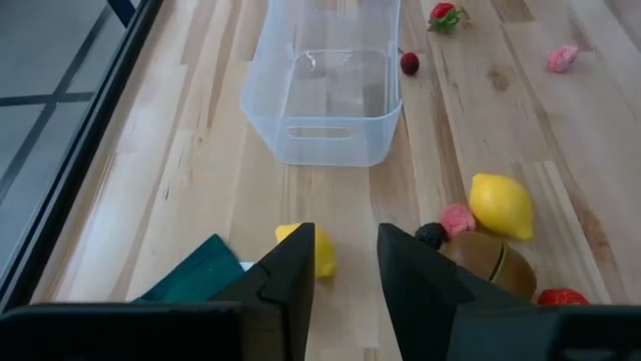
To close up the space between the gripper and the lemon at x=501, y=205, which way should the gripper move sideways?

right

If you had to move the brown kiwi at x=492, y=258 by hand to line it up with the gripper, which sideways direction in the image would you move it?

left

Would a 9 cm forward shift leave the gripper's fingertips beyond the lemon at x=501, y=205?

no

